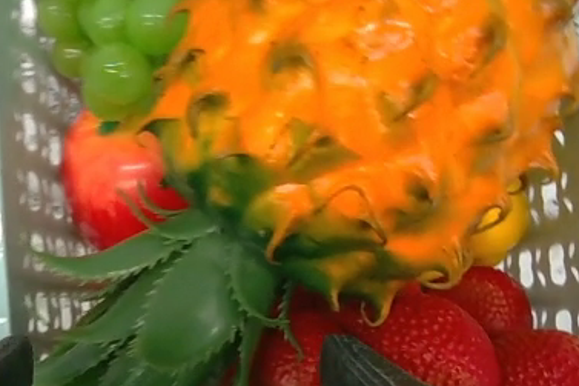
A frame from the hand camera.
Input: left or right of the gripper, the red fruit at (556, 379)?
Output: right
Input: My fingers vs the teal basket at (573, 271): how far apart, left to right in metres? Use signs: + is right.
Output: 0.125
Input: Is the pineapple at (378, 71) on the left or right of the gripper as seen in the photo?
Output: right
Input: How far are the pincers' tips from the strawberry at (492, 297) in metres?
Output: 0.119
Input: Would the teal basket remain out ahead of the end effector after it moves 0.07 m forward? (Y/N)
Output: N
